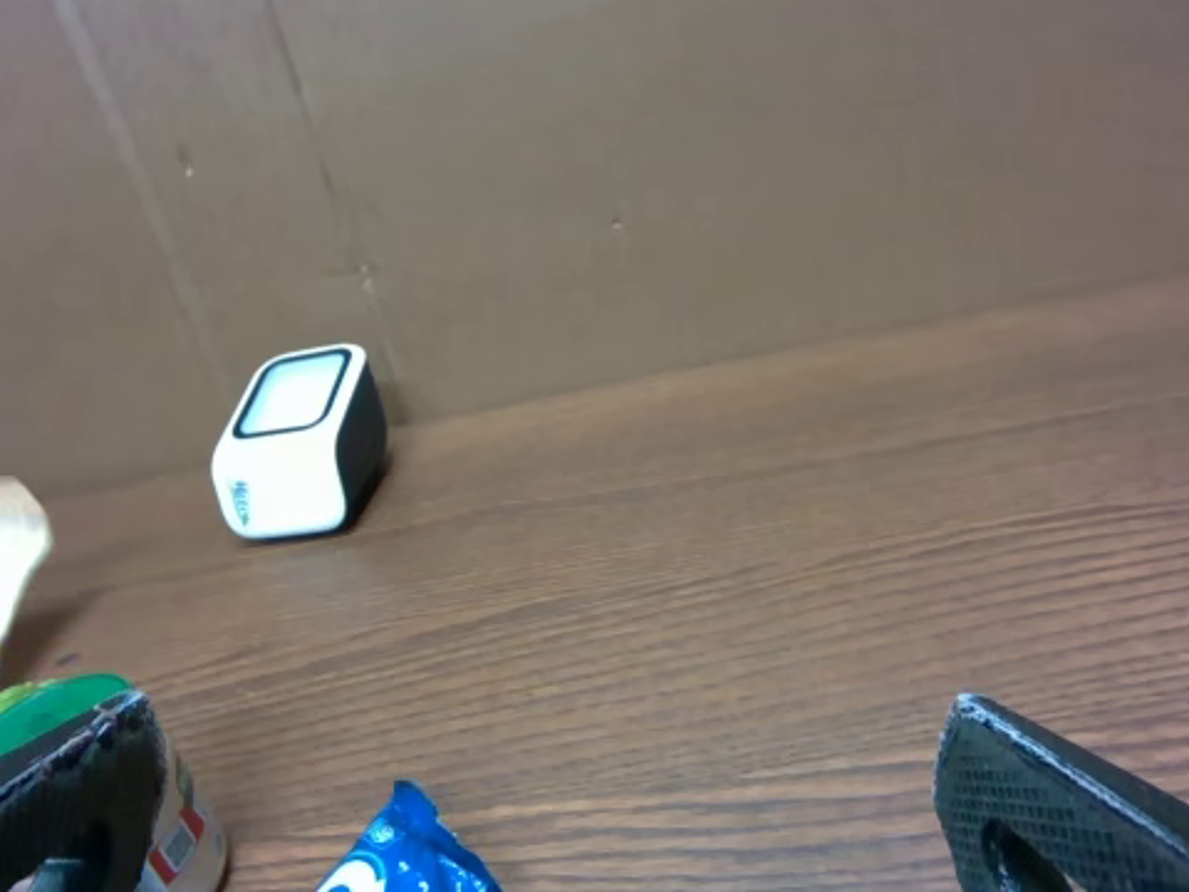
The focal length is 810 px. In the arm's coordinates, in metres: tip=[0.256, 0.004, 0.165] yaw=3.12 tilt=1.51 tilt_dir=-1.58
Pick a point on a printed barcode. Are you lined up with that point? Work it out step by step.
Printed barcode: pixel (182, 843)
Spot straight below the gripper: below the image
Offset right in the image ~ -0.169 m
Offset up in the image ~ 0.114 m
Image right, in the arm's axes = (cos(yaw), sin(yaw)) = (cos(3.12), sin(3.12)) = (-1.000, 0.022)
Image up, in the arm's axes = (-sin(yaw), cos(yaw)) = (-0.022, -1.000)
Move = offset right * image right + offset up * image up = -0.169 * (-1.000, 0.022) + 0.114 * (-0.022, -1.000) = (0.166, -0.118) m
Target = tip + move = (0.256, 0.004) + (0.166, -0.118) = (0.422, -0.114) m
Distance to move = sqrt(0.166**2 + (-0.118)**2) = 0.204 m
Lined up (within 0.02 m)? 0.204 >= 0.02, so no
